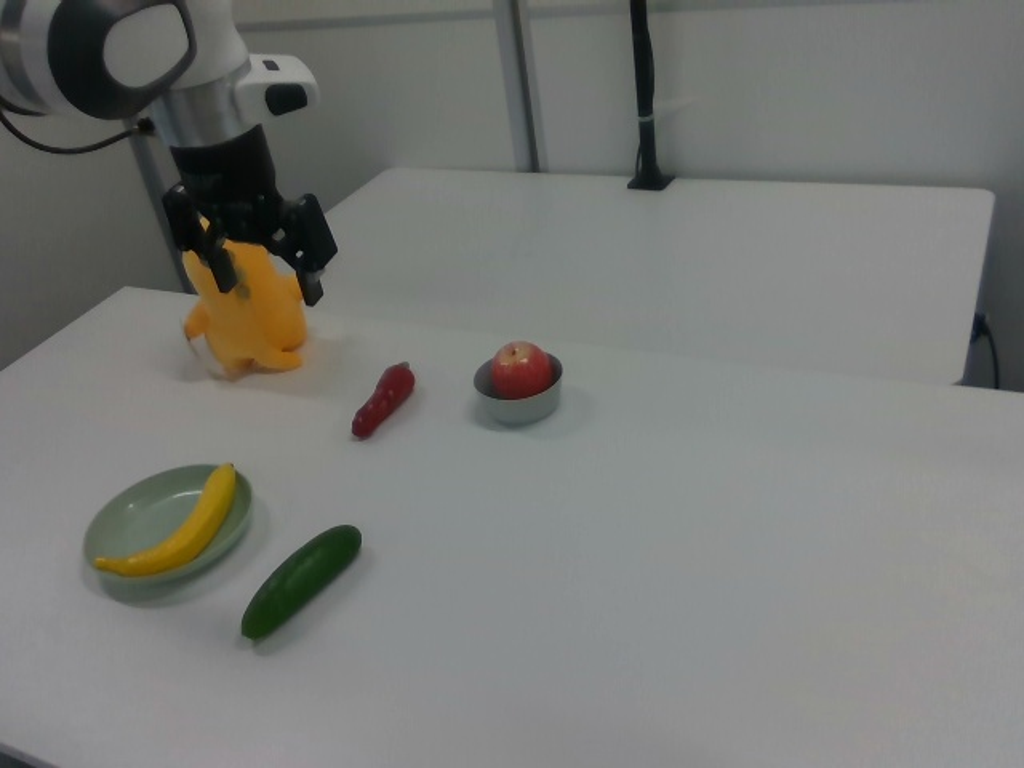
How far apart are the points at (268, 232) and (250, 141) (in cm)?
8.2
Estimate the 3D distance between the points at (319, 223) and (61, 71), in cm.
24.6
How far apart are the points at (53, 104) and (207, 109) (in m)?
0.117
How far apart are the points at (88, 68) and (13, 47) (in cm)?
5.1
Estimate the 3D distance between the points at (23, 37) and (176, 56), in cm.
9.4
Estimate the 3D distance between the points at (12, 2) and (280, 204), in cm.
24.8
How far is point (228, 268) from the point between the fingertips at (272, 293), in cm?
4.8
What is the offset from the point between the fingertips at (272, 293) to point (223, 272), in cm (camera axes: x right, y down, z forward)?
-4.5, -1.9, -0.3
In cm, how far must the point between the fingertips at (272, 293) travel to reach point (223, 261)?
5.3
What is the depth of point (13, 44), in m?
0.620
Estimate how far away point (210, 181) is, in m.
0.773
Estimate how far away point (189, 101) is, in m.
0.722
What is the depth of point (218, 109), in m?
0.733
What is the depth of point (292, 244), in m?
0.835
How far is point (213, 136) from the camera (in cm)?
74.3
